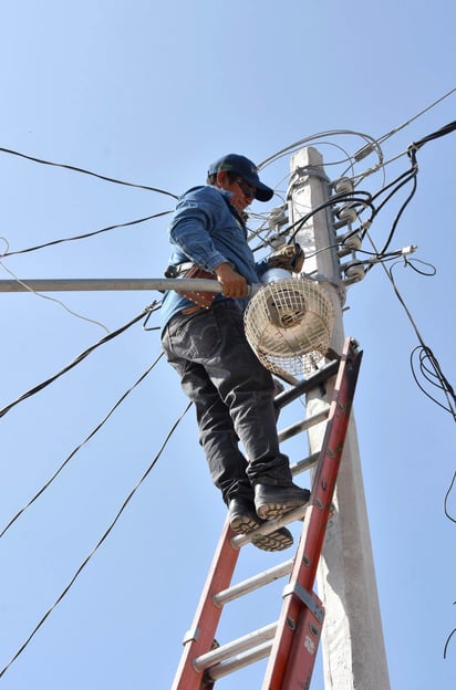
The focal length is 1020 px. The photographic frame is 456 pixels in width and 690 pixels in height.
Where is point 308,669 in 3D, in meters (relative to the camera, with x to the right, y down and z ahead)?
(0.27, 1.07, 3.37)

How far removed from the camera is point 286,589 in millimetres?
3600

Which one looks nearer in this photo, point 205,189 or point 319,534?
point 319,534

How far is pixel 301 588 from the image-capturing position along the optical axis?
3602 mm

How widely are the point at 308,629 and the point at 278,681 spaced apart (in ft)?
0.90

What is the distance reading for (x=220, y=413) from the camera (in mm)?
4543

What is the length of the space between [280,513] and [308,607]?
53 cm

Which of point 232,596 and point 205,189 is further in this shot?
point 205,189

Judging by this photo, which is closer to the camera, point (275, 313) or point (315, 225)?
point (275, 313)

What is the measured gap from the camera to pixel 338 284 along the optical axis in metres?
5.51

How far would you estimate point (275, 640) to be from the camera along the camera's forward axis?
3.43m

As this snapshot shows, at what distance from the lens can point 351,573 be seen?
4.00 metres

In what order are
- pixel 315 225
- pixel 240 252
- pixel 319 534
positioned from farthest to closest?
pixel 315 225, pixel 240 252, pixel 319 534

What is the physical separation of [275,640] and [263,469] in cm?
81

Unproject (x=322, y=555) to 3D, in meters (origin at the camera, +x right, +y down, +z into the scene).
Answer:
(0.39, 0.86, 4.16)

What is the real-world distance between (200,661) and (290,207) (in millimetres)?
3146

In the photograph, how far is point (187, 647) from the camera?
3.93 m

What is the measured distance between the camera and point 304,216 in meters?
5.96

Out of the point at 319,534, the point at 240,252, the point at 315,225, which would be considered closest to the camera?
the point at 319,534

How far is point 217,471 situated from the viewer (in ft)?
14.2

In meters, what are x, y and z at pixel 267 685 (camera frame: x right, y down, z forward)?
(0.13, 1.08, 3.25)

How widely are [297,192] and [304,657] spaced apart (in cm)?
347

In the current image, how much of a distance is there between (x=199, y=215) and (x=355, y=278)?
1.34 meters
